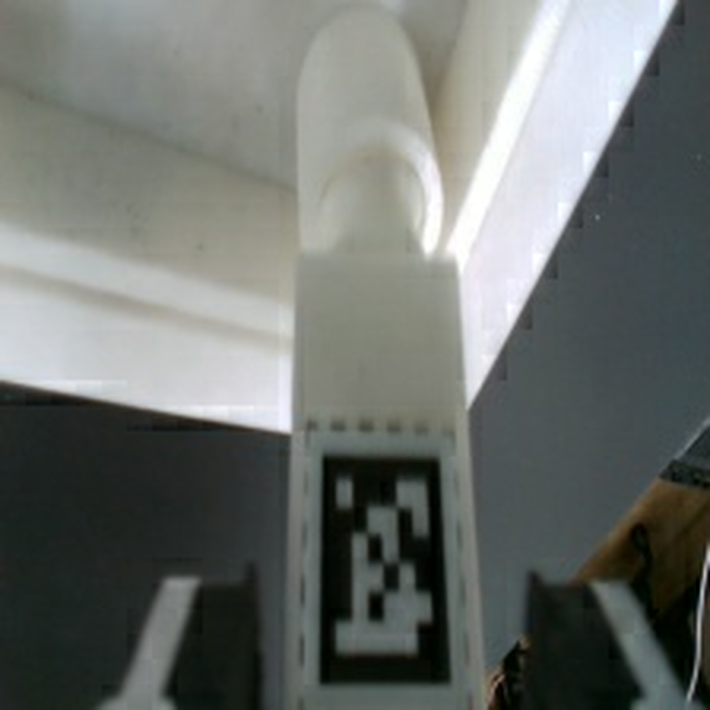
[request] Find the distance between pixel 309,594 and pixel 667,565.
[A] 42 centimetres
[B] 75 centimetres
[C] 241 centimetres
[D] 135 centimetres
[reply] [C] 241 centimetres
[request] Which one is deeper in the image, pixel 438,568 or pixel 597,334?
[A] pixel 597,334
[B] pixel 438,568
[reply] [A] pixel 597,334
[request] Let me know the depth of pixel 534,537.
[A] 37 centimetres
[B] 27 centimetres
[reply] [B] 27 centimetres
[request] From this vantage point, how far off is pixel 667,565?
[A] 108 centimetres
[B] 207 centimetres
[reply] [B] 207 centimetres
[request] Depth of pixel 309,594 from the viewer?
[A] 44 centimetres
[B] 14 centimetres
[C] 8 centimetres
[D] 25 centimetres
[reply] [C] 8 centimetres
